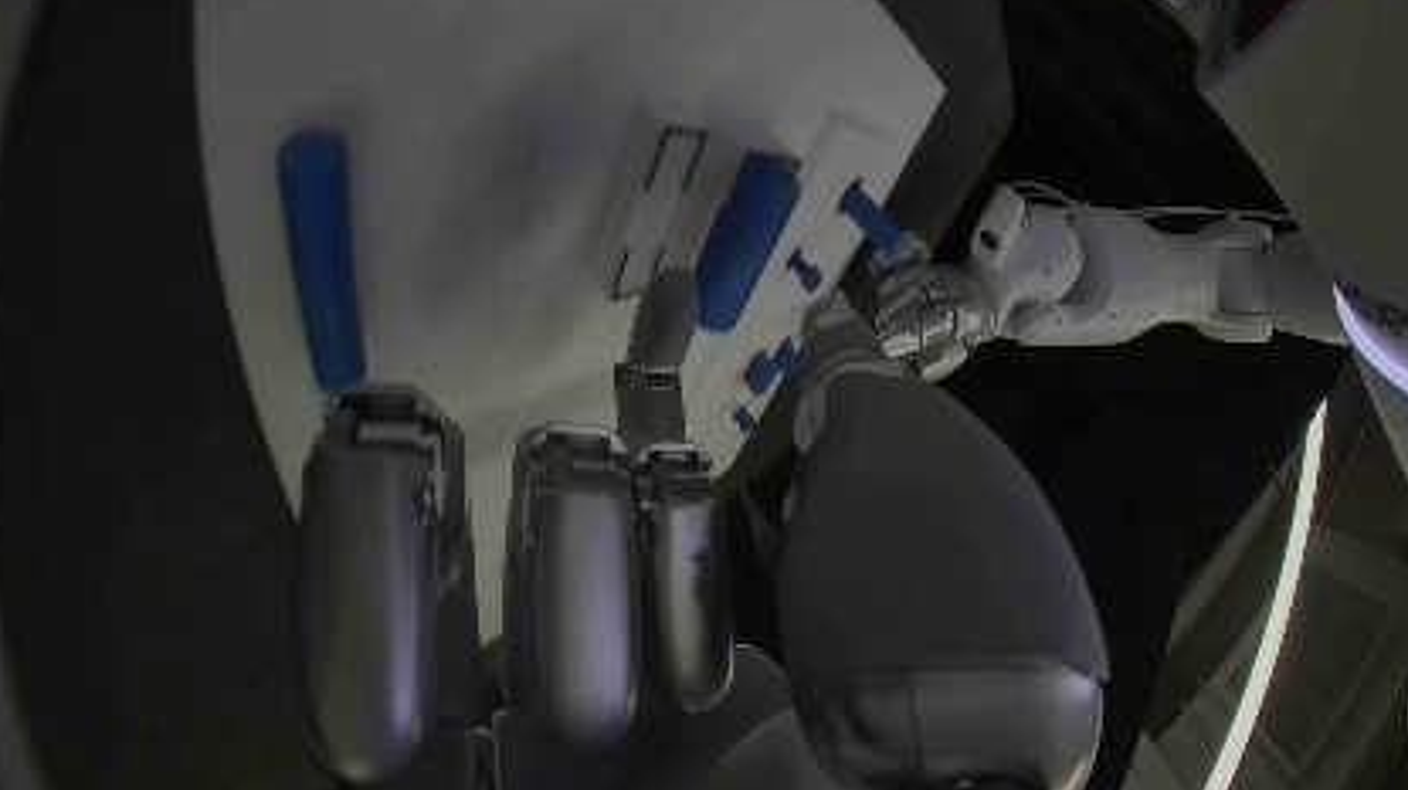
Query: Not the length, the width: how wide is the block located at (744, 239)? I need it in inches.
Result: About 0.9 in
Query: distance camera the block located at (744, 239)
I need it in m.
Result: About 0.164 m
